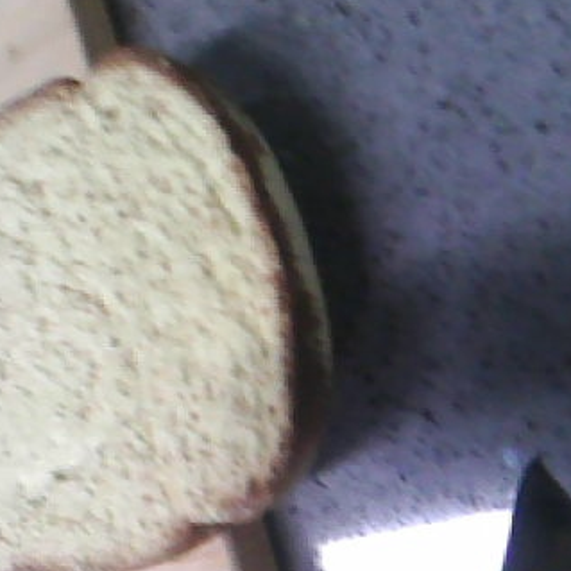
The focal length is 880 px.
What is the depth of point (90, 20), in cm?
22.7
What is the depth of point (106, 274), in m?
0.20
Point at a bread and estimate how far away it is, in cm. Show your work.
Location: (86, 324)
Opposite edges: (11, 105), (162, 559)
Apparent span = √((162 − 11)² + (559 − 105)²) = 478 px
Real span ≈ 11.1 cm
Distance = focal length × real span / apparent span = 880 × 11.1 / 478 = 20.4 cm
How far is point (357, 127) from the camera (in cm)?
19.7
